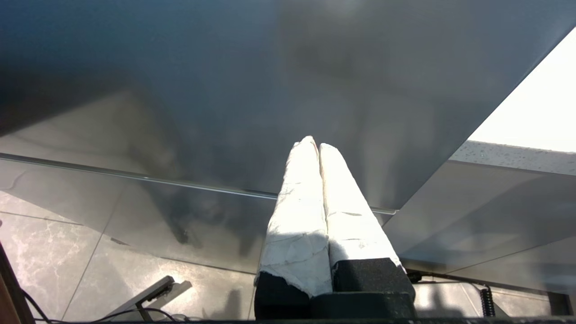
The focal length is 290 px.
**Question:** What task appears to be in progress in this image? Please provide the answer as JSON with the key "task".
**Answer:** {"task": "positioning the gripper fingers at a smooth grey panel, possibly to open or close it"}

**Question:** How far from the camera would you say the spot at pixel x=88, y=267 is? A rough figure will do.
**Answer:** 983 mm.

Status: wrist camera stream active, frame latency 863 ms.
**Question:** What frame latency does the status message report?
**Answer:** 863 ms

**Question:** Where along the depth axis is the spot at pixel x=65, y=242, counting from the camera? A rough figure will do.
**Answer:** 1020 mm.

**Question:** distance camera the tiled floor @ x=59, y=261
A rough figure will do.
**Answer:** 995 mm.

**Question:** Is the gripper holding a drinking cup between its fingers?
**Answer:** No, the gripper is not holding a drinking cup.

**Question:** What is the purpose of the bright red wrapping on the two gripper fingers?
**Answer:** The wrapping is white, not red.

